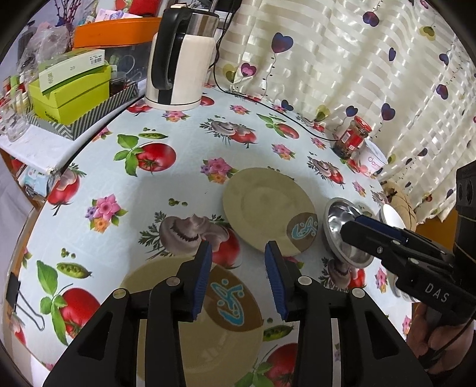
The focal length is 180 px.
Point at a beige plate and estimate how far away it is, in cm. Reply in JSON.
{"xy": [265, 206], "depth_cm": 26.3}
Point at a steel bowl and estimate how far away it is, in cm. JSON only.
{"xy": [339, 211], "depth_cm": 28.1}
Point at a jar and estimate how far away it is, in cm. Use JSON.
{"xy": [357, 131], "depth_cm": 39.8}
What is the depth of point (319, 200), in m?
0.322
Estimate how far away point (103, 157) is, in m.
0.230
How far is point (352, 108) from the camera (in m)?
0.441
